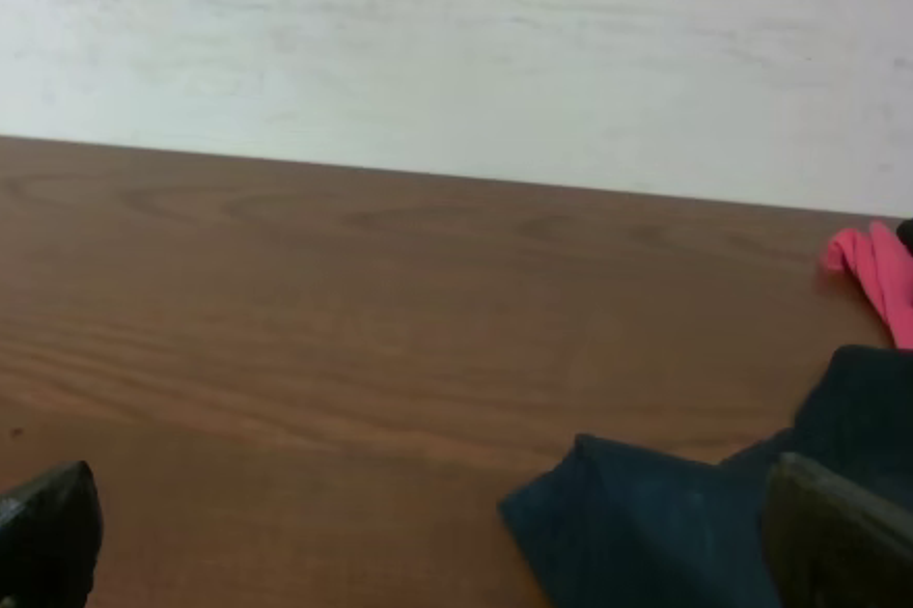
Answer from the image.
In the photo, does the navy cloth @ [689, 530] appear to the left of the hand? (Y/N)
N
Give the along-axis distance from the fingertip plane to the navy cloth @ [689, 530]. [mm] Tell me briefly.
Close to 127 millimetres.
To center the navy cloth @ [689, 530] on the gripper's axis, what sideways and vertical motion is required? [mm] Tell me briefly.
It's 104 millimetres to the right and 133 millimetres down.
